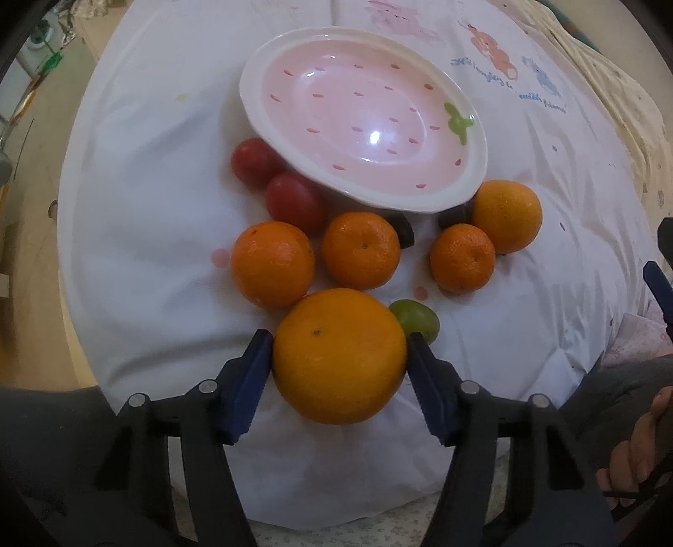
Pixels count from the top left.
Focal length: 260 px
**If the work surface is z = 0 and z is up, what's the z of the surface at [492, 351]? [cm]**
Its height is 0.0 cm.

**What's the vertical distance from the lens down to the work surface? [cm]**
The camera is at 13.3 cm.

